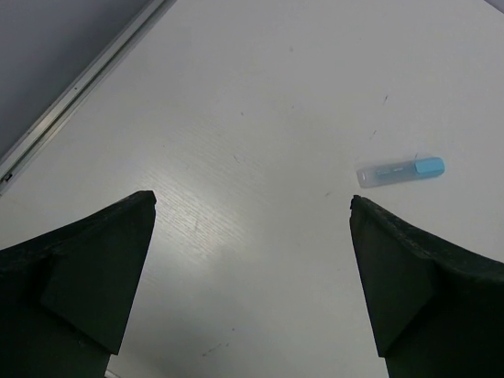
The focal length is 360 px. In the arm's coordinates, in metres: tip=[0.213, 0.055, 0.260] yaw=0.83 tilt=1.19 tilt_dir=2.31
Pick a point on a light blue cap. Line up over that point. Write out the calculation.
Light blue cap: pixel (428, 167)
Going straight down, the gripper lands at: (206, 243)
Gap right in the image ~ 0.266 m
Gap up in the image ~ 0.096 m
Image right, in the arm's axes = (cos(yaw), sin(yaw)) = (cos(0.83), sin(0.83)) = (0.675, 0.738)
Image up, in the arm's axes = (-sin(yaw), cos(yaw)) = (-0.738, 0.675)
Move = gap right * image right + gap up * image up = 0.266 * (0.675, 0.738) + 0.096 * (-0.738, 0.675) = (0.109, 0.261) m
New position = tip + move = (0.213, 0.055) + (0.109, 0.261) = (0.322, 0.316) m
Length of the move = sqrt(0.109**2 + 0.261**2) = 0.283 m
Lined up to begin with (within 0.02 m)? 0.283 >= 0.02, so no
